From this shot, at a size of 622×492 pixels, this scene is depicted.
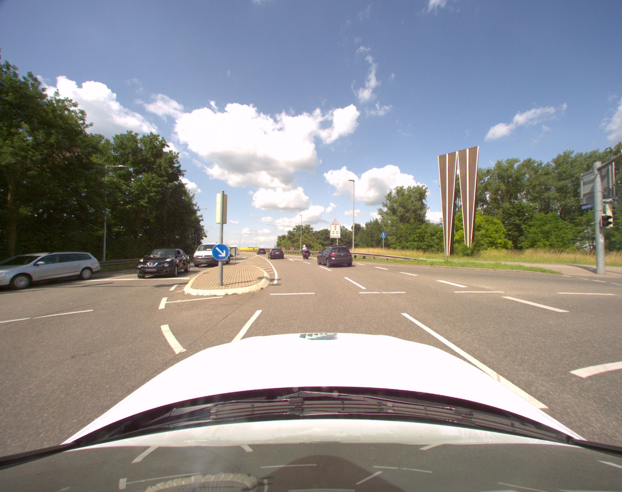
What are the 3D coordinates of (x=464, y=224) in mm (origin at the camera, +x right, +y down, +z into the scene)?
(16102, -2177, 25118)

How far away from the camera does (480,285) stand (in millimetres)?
8188

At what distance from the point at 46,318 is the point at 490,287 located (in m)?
12.2

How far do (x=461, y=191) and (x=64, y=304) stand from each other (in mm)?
30853

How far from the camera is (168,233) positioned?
106 feet

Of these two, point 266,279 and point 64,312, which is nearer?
point 64,312

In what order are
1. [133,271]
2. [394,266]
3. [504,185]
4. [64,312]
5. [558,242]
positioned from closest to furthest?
1. [64,312]
2. [394,266]
3. [133,271]
4. [558,242]
5. [504,185]

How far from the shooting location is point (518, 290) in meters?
7.41

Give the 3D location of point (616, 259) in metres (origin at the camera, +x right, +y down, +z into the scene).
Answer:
(22.88, 1.14, 17.70)

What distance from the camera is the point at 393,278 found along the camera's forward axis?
10340 mm

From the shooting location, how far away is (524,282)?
28.7 ft

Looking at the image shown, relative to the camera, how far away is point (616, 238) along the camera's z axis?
125ft

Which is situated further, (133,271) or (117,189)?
(117,189)

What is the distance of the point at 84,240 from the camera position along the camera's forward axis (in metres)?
19.2

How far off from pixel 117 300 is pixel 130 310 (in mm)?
1788

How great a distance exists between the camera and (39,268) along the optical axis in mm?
10105

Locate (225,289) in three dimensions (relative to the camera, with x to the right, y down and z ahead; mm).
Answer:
(-3160, 1554, 8162)

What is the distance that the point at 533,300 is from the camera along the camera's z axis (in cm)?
608

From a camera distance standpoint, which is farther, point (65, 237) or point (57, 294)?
point (65, 237)

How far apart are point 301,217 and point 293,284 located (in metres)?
41.1

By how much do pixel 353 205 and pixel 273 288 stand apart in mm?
18336

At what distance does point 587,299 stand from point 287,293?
26.7 feet

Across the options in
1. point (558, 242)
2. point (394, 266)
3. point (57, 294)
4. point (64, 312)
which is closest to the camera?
point (64, 312)
